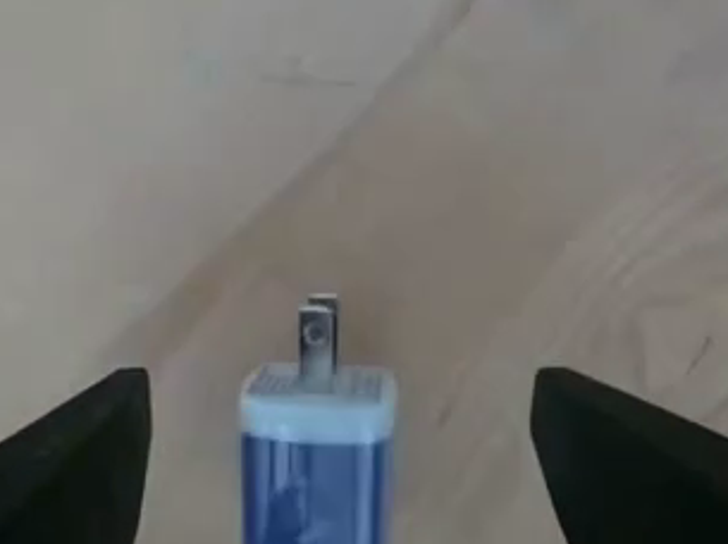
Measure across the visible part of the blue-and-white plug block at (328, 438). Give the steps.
Real size ≈ 2.6 cm
Edges: (242, 432), (392, 443)
Size in pixels = √((392 - 242)² + (443 - 432)²) = 150 px
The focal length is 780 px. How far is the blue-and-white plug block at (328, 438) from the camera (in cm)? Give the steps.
Depth = focal length · real size / size in pixels = 780 · 2.6 / 150 = 13.5 cm
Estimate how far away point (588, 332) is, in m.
0.155
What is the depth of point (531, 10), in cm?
14.7
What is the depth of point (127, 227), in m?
0.161
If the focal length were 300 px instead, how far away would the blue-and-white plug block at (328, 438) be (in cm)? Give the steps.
Depth = focal length · real size / size in pixels = 300 · 2.6 / 150 = 5.2 cm
